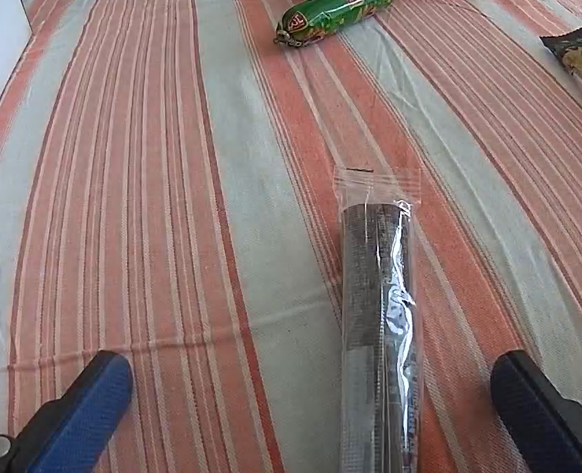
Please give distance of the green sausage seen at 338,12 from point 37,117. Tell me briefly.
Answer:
Best guess: 17.2 cm.
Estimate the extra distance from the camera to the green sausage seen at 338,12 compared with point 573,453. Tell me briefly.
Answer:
14.6 cm, approximately.
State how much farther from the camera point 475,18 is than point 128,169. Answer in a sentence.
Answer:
The gap is 7.6 cm.
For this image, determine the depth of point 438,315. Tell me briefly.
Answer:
12.1 cm or so.
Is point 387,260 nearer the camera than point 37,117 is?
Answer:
Yes
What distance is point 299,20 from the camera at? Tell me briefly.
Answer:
19.4 cm, roughly.
